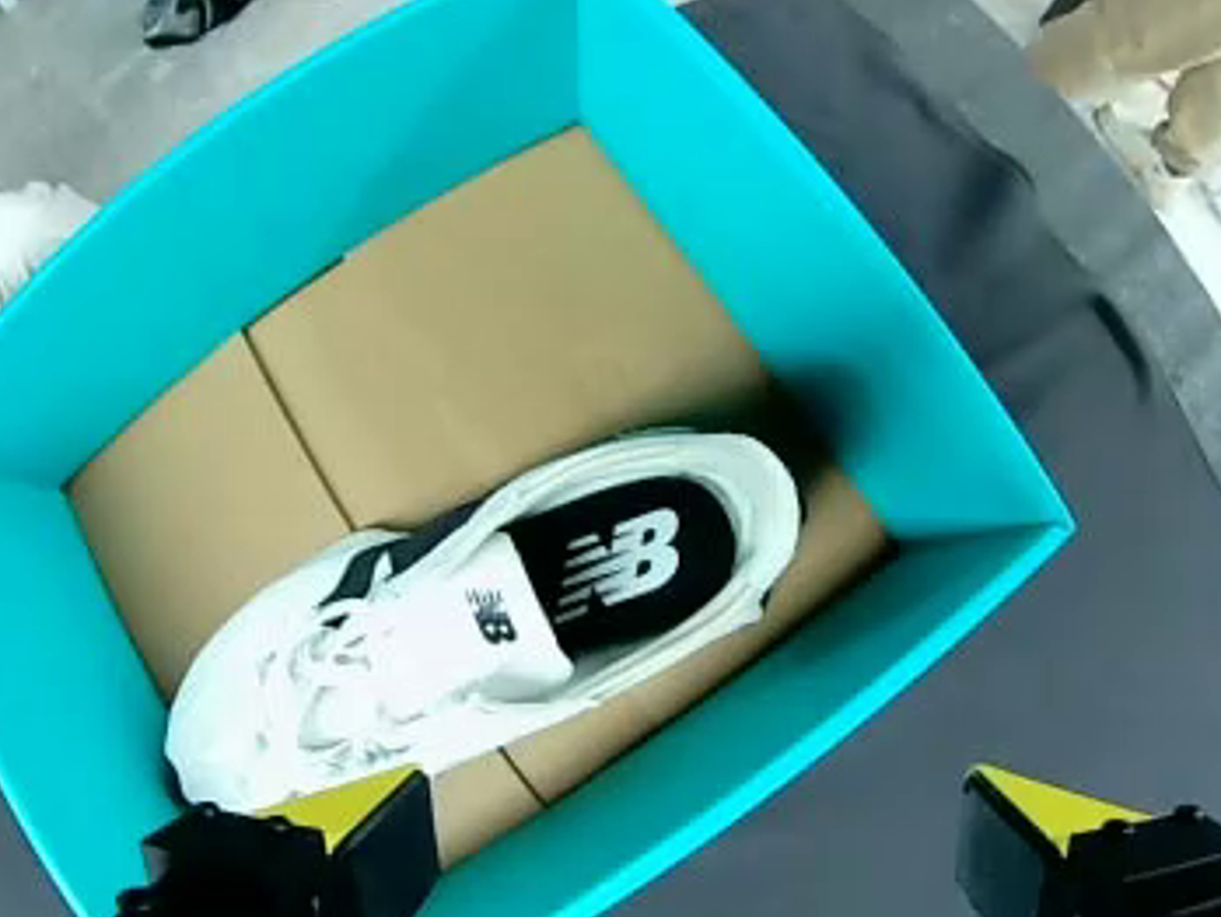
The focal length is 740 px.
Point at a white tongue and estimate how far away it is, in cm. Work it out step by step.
Pixel: (474, 628)
Endpoints: (429, 578), (486, 695)
Size in pixels = √((486 - 429)² + (695 - 578)²) = 130 px
Physical size ≈ 4.3 cm
Depth = focal length · physical size / size in pixels = 740 · 4.3 / 130 = 24.5 cm
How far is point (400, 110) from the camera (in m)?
0.259
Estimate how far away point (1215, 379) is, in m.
0.412
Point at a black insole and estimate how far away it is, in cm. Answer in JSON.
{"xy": [627, 558], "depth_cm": 29.1}
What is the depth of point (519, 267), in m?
0.342
